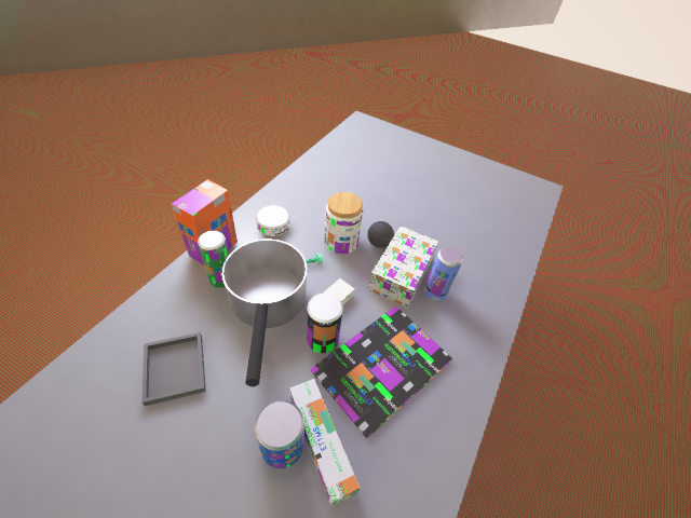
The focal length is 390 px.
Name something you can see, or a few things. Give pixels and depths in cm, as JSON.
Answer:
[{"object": "tray", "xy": [173, 369], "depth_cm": 73.6}, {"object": "box", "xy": [324, 444], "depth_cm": 64.0}, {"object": "can", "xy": [443, 273], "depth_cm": 81.7}]

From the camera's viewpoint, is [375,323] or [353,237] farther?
[353,237]

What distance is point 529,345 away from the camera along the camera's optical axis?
175.4 centimetres

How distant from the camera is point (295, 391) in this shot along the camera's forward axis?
694mm

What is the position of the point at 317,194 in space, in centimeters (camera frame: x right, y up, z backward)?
(-7.8, 18.3, -110.8)

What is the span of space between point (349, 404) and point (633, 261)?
2.167 metres

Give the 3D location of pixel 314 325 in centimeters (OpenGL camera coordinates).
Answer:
(-5.6, -12.1, -71.1)

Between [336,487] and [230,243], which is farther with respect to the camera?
[230,243]

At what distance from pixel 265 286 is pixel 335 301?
0.738 ft

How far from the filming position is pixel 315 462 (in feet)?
2.097

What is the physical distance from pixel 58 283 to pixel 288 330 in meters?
1.525

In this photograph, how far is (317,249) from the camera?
0.970 meters

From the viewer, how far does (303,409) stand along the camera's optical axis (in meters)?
0.674

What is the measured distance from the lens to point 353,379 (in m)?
0.746

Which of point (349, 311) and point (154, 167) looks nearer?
point (349, 311)

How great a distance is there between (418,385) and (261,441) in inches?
12.54

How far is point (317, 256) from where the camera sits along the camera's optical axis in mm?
926

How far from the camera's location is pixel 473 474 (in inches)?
54.60
